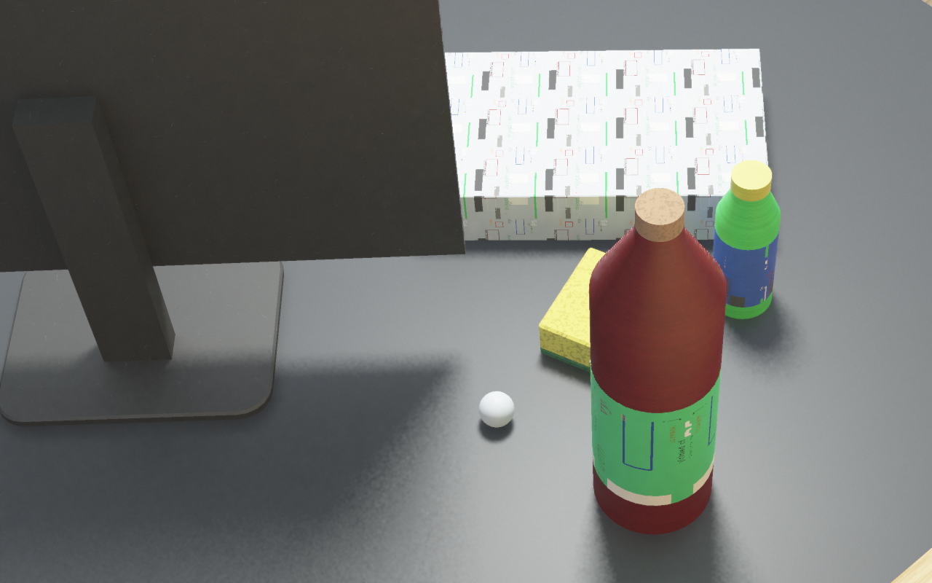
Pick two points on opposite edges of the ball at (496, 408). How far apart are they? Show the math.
True span ~ 2.7 cm
Endpoints: (484, 421), (509, 396)
Span in the image = sqrt((509 - 484)**2 + (421 - 396)**2) = 35 px
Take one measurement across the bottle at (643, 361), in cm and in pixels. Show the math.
True span ~ 8.5 cm
Endpoints: (590, 361), (721, 361)
Span in the image = 721 - 590 = 131 px
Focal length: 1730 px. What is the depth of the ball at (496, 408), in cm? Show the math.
Depth = focal length * true span / span in the image = 1730 * 2.7 / 35 = 133.5 cm
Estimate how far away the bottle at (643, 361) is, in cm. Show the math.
Depth = focal length * true span / span in the image = 1730 * 8.5 / 131 = 112.3 cm
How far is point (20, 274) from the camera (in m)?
1.46
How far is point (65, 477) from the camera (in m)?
1.33
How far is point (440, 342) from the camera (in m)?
1.39
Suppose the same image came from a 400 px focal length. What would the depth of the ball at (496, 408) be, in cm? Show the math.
Depth = focal length * true span / span in the image = 400 * 2.7 / 35 = 30.9 cm
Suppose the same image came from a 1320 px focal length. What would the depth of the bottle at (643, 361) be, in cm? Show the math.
Depth = focal length * true span / span in the image = 1320 * 8.5 / 131 = 85.6 cm
